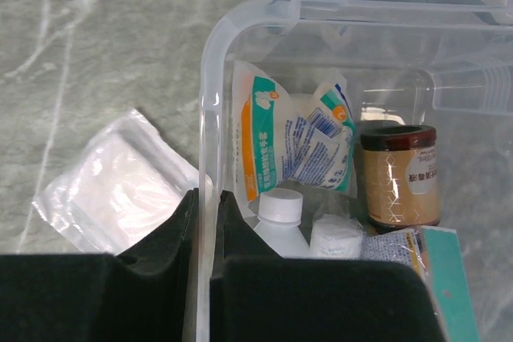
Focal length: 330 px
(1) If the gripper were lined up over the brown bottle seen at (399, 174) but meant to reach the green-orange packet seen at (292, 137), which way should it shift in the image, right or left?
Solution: left
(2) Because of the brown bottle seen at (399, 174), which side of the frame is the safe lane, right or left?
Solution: left
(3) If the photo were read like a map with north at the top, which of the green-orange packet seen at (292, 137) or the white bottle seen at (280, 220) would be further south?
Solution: the white bottle
